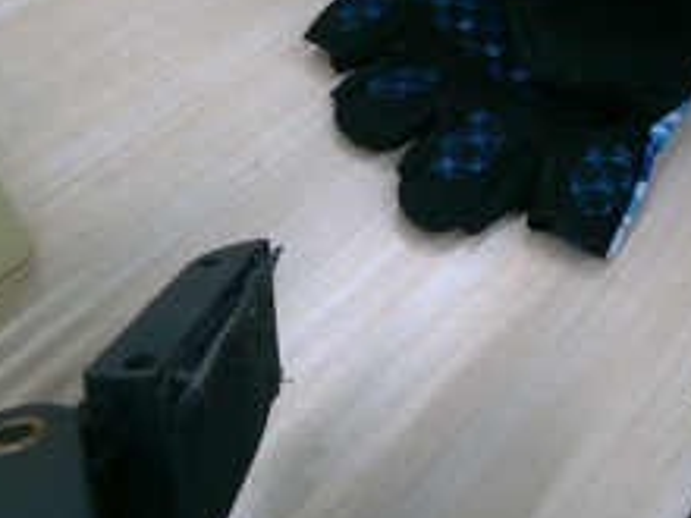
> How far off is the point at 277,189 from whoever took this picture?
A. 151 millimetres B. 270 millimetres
A
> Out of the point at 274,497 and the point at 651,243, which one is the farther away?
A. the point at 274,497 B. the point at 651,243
B
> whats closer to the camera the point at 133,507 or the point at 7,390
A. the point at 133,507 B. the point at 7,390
A
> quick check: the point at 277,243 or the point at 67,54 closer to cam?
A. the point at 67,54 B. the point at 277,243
B
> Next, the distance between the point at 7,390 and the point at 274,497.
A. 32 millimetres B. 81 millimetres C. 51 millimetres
C
